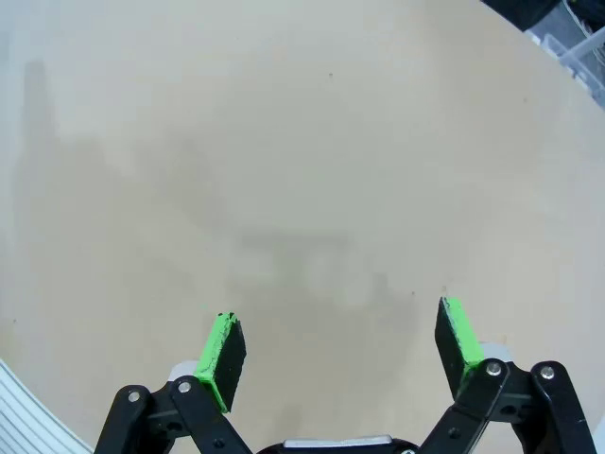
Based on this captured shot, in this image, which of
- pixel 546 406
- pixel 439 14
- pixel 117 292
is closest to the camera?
pixel 546 406

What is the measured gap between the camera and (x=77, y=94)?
24.7 centimetres

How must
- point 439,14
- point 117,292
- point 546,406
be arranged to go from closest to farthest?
point 546,406 → point 117,292 → point 439,14

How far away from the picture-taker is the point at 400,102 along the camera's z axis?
268 mm

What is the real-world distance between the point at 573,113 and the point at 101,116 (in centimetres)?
48.5

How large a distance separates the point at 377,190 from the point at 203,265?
0.470 ft

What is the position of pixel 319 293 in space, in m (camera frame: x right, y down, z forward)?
(0.012, 0.044, 0.250)

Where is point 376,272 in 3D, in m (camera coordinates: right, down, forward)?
(0.055, 0.029, 0.254)

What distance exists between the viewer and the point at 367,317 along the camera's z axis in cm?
25.1

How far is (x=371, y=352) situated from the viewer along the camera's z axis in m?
0.249

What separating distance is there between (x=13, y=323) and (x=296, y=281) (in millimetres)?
266

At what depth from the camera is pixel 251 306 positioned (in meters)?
0.245

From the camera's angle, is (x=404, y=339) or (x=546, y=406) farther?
(x=404, y=339)

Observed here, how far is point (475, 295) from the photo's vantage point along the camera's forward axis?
0.259 meters

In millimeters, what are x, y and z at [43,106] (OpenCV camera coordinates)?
(-248, -122, 244)

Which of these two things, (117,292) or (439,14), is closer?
(117,292)

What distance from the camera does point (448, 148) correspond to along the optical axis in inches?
10.55

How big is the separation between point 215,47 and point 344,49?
0.370 feet

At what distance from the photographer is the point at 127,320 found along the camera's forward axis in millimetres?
237

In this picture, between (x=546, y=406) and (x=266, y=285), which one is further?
(x=266, y=285)

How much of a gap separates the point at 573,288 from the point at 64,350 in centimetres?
47.9

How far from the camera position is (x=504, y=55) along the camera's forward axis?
0.931 ft

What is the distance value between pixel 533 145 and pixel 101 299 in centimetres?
41.3
